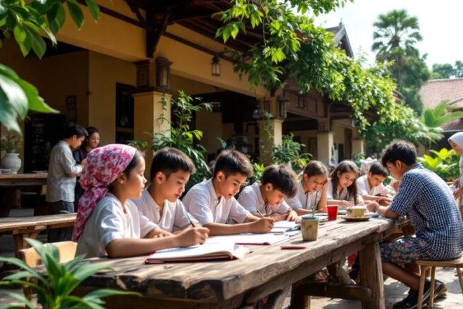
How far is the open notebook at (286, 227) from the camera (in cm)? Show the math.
Endpoints: (271, 228), (299, 228)
Physical size ≈ 16.3 cm
Apparent size = 299 - 271 = 28 px
Focal length ≈ 490 px
Distance = focal length * physical size / apparent size = 490 * 16.3 / 28 = 285.2 cm
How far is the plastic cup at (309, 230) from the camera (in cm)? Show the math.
Endpoints: (309, 216), (309, 241)
Physical size ≈ 11.8 cm
Apparent size = 241 - 216 = 25 px
Distance = focal length * physical size / apparent size = 490 * 11.8 / 25 = 231.3 cm
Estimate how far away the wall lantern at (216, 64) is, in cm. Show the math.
Endpoints: (215, 54), (216, 77)
Physical size ≈ 34.9 cm
Apparent size = sqrt((216 - 215)^2 + (77 - 54)^2) = 23 px
Distance = focal length * physical size / apparent size = 490 * 34.9 / 23 = 743.5 cm
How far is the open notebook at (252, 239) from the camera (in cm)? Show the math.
Endpoints: (207, 239), (286, 239)
Physical size ≈ 38.0 cm
Apparent size = 286 - 207 = 79 px
Distance = focal length * physical size / apparent size = 490 * 38.0 / 79 = 235.7 cm
